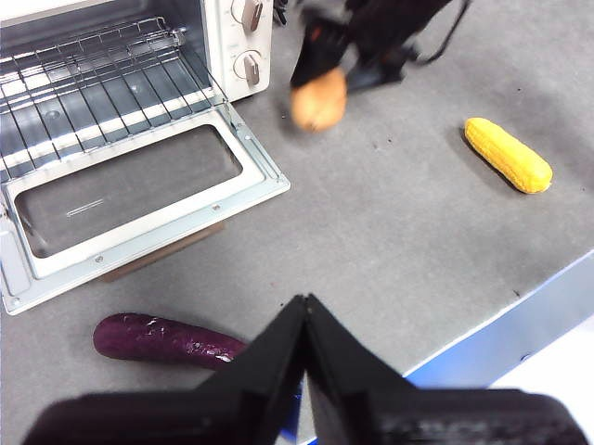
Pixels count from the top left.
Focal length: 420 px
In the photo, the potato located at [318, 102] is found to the right of the gripper.
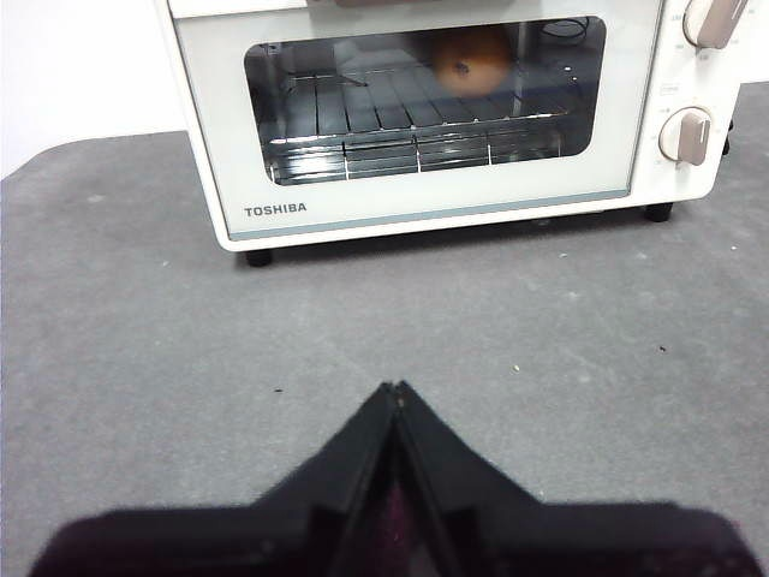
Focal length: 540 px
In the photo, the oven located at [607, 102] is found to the right of the gripper.
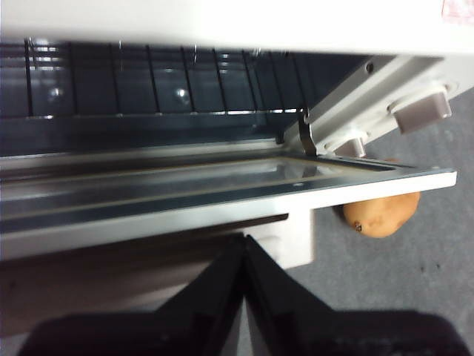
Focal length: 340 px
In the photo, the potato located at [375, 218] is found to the right of the gripper.
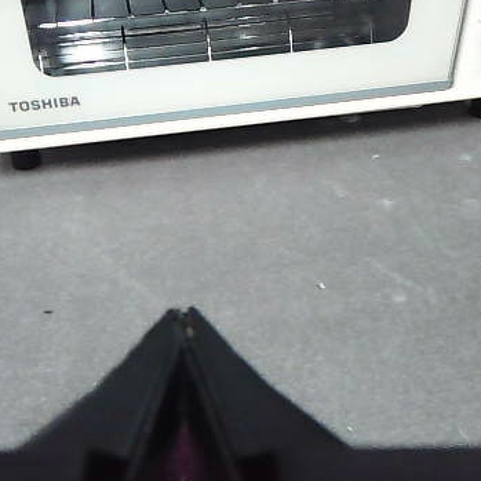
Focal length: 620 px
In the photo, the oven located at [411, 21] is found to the right of the gripper.
